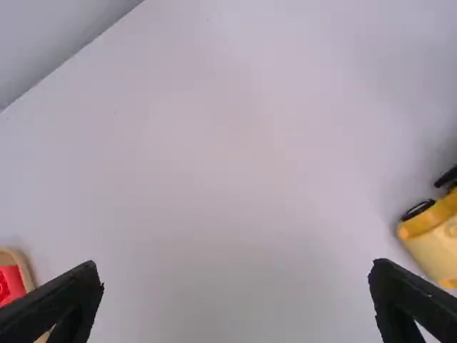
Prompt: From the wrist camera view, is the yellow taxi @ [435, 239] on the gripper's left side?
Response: nope

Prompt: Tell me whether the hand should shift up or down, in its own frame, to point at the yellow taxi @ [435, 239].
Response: down

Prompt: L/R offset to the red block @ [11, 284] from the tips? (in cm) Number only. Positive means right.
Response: -22.0

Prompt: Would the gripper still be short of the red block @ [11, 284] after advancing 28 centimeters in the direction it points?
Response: nope

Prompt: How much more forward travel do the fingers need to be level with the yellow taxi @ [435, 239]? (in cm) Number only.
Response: 7.8

